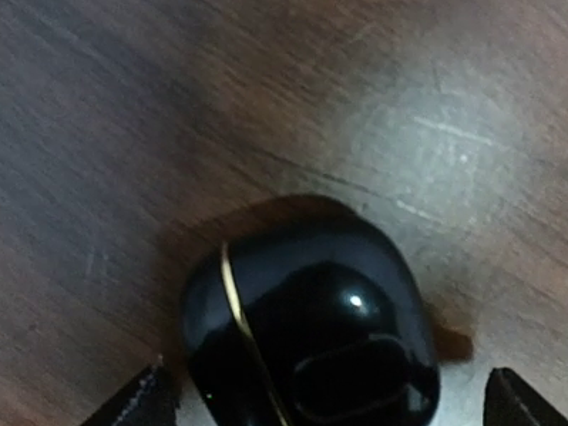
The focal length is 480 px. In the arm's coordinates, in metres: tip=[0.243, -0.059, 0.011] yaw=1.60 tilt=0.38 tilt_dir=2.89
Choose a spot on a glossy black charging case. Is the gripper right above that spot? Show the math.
Glossy black charging case: pixel (312, 341)
Spot straight below the gripper: (329, 397)
Gap right in the image ≈ -0.004 m
Gap up in the image ≈ 0.021 m
Image right, in the arm's axes = (cos(yaw), sin(yaw)) = (cos(1.60), sin(1.60)) = (-0.029, 1.000)
Image up, in the arm's axes = (-sin(yaw), cos(yaw)) = (-1.000, -0.029)
Move = gap right × image right + gap up × image up = -0.004 × (-0.029, 1.000) + 0.021 × (-1.000, -0.029) = (-0.021, -0.005) m
Target = tip + move = (0.243, -0.059) + (-0.021, -0.005) = (0.222, -0.064) m
Length of the move = √((-0.021)² + (-0.005)²) = 0.022 m
Lined up (within 0.02 m)? 0.022 ≥ 0.02, so no
